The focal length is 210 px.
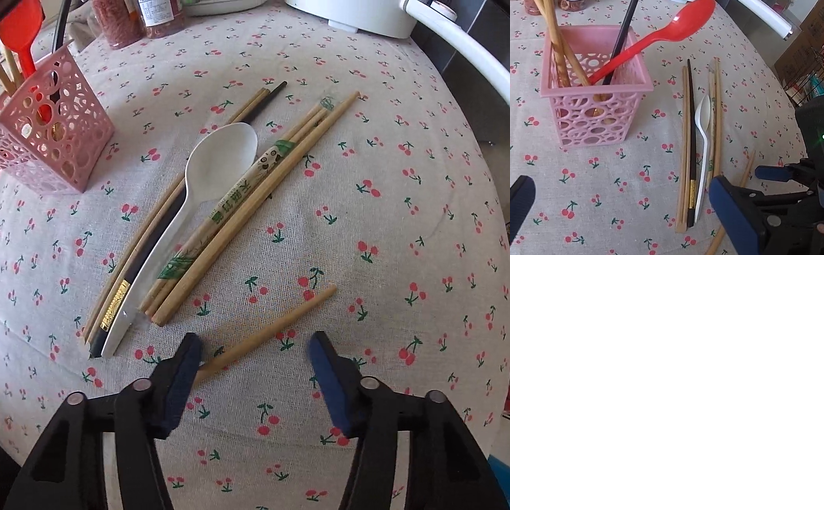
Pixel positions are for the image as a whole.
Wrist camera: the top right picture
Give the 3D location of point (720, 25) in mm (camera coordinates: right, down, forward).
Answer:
(136, -234, 438)

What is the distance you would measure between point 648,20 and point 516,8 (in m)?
0.254

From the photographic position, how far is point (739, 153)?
0.899ft

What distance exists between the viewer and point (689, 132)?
0.255 metres

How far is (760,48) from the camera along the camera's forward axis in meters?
1.150

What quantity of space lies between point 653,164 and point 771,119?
0.782 ft

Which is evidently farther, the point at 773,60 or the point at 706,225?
the point at 773,60

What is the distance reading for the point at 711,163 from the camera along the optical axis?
9.46 inches

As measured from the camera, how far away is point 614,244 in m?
0.169

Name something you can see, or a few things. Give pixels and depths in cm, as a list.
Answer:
- red spoon (660, 33): 13.9 cm

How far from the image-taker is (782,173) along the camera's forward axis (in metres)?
0.230

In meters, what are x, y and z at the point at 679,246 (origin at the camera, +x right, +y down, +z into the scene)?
(0.018, 0.122, 0.189)

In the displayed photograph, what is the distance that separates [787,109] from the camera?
0.368 metres

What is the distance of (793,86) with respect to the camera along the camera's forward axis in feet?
1.710

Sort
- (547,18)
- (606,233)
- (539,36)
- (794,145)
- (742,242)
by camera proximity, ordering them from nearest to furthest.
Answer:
1. (742,242)
2. (547,18)
3. (606,233)
4. (539,36)
5. (794,145)

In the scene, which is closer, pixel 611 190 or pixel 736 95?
pixel 611 190

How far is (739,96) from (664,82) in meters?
0.136

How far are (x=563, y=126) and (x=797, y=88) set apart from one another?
60.6 centimetres
